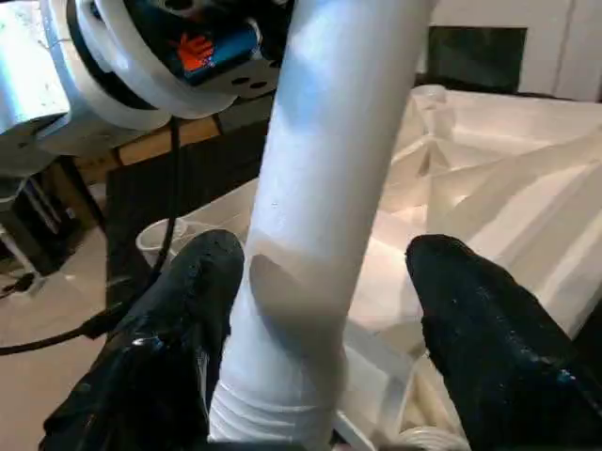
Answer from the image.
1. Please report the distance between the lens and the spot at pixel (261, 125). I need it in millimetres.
Close to 759 millimetres.
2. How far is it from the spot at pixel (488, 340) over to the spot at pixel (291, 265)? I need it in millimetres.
57 millimetres
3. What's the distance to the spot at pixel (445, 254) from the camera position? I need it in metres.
Its depth is about 0.091 metres.
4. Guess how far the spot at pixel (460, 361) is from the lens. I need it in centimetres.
Roughly 7.9 centimetres from the viewpoint.
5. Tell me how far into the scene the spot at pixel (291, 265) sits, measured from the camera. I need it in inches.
Its depth is about 4.4 inches.
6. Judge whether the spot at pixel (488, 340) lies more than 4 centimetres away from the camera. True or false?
true
